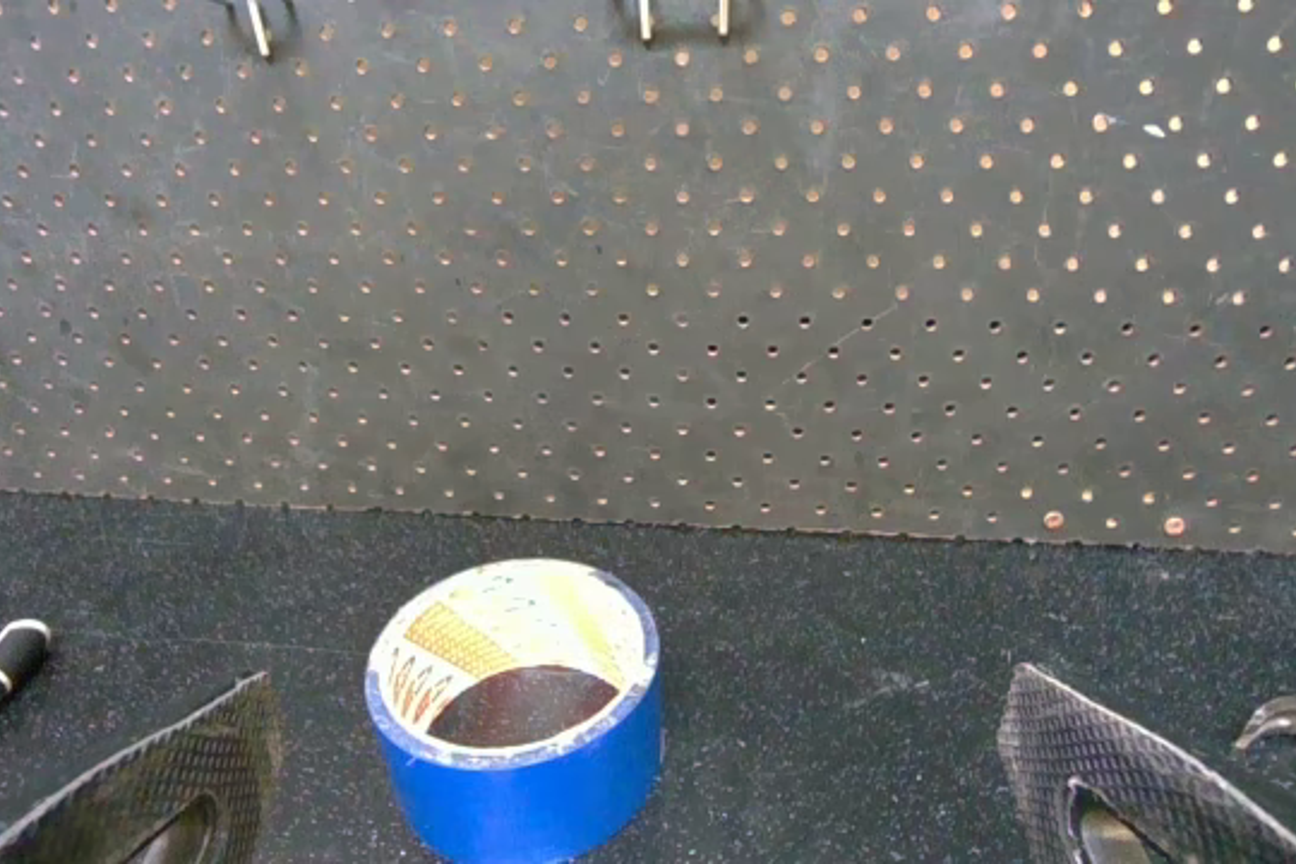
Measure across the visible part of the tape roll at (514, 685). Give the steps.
True size ≈ 8.8 cm
Edge pixels: (372, 718), (662, 703)
Size in pixels = √((662 - 372)² + (718 - 703)²) = 290 px
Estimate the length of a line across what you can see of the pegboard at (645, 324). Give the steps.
True size ≈ 20.5 cm
Edge pixels: (645, 46), (645, 519)
Size in pixels = 519 - 46 = 473 px
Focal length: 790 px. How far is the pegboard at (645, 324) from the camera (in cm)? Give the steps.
Distance = focal length · true size / size in pixels = 790 · 20.5 / 473 = 34.2 cm
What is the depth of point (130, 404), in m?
0.398
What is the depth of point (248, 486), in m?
0.408
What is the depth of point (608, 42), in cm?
29.5
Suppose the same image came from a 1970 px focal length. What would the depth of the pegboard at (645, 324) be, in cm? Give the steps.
Distance = focal length · true size / size in pixels = 1970 · 20.5 / 473 = 85.4 cm
